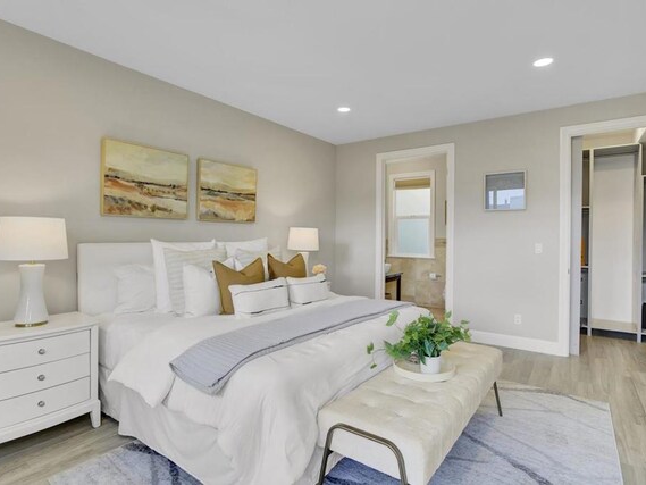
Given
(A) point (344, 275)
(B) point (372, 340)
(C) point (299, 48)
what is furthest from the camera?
(A) point (344, 275)

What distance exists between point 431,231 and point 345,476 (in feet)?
17.7

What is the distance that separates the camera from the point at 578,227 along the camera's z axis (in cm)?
407

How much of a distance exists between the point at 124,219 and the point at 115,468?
184 centimetres

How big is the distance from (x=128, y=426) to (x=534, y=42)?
368 centimetres

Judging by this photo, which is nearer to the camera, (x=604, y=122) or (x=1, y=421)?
(x=1, y=421)

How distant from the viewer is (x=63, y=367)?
7.38ft

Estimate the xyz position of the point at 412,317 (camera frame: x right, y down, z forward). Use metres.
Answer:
(0.67, 0.56, 2.89)

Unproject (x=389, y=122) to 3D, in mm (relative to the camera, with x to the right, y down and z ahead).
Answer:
(794, -1431, 4576)

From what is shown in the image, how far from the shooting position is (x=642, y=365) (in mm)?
3804

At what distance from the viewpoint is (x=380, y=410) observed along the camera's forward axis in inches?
67.4

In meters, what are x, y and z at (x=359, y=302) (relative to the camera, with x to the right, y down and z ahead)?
(0.29, 0.49, 3.14)

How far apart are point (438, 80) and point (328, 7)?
1441 mm

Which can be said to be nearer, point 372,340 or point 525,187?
point 372,340

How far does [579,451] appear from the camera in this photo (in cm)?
226

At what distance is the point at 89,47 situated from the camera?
9.07 feet

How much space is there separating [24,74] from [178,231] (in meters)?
1.58

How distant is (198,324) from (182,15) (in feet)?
6.34

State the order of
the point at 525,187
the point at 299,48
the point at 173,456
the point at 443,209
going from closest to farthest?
1. the point at 173,456
2. the point at 299,48
3. the point at 525,187
4. the point at 443,209

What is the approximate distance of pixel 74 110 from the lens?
2778 mm

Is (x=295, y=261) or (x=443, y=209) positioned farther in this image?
(x=443, y=209)

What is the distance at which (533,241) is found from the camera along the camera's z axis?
13.9 feet

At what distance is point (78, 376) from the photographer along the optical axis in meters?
2.33
